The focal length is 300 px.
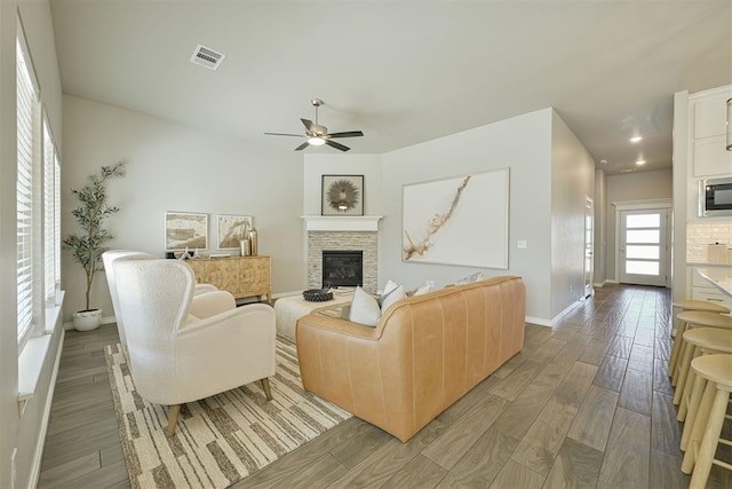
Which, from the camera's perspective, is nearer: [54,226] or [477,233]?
[54,226]

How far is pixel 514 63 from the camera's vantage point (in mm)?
3066

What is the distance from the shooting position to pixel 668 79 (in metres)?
3.34

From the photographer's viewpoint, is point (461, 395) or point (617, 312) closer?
point (461, 395)

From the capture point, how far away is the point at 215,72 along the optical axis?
10.9 ft

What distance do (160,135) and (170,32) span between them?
2.38 m

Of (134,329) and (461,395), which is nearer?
(134,329)

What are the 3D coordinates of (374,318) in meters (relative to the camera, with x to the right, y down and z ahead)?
(0.06, 0.49, 1.95)

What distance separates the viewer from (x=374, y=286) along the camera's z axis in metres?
6.42

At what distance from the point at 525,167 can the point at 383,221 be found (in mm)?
2884

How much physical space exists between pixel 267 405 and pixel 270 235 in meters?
4.16

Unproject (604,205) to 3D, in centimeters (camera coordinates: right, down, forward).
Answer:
(635, -104, 794)

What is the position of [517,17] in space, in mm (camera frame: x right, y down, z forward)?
(1237, -1848, 2432)

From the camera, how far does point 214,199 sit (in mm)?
5164

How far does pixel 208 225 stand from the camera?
5.10 m

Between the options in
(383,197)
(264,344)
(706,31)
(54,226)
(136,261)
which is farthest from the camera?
(383,197)

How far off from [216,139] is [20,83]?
372 centimetres

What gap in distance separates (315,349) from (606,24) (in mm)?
3537

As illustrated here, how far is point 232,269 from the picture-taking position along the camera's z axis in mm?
4938

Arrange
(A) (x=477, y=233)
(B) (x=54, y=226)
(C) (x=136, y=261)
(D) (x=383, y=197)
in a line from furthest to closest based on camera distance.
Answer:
(D) (x=383, y=197), (A) (x=477, y=233), (B) (x=54, y=226), (C) (x=136, y=261)

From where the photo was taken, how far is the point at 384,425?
70.7 inches

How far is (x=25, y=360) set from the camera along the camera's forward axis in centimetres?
161

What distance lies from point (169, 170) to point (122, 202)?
0.80m
